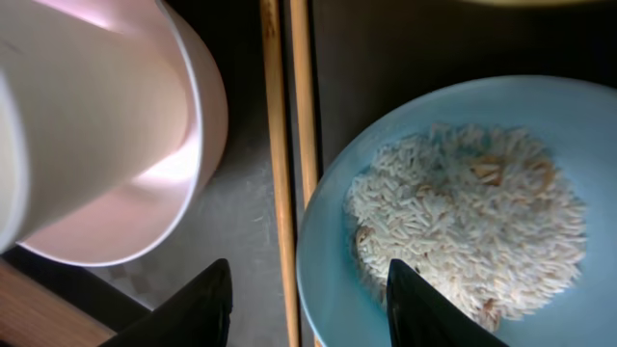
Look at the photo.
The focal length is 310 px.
Q: Give the horizontal offset in the image from the fingertips to the white cup.
A: Looks like 0.061 m left.
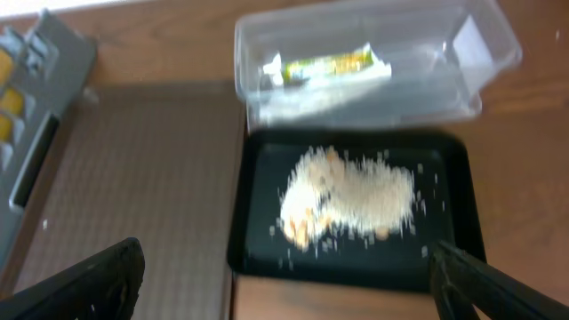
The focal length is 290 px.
Q: Give the horizontal offset in the image from the fingertips to the black tray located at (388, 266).
A: Looks like 0.122 m right.
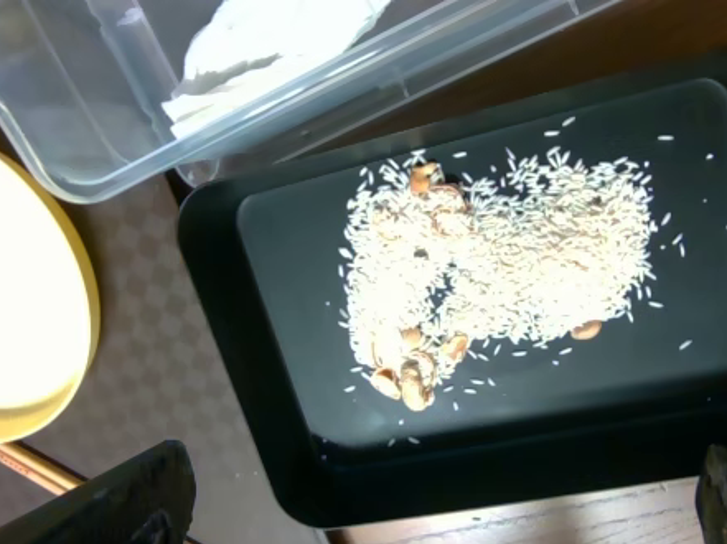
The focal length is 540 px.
Q: Give the horizontal offset in the image from the fingertips to the yellow plate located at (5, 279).
A: Looks like 0.251 m left.
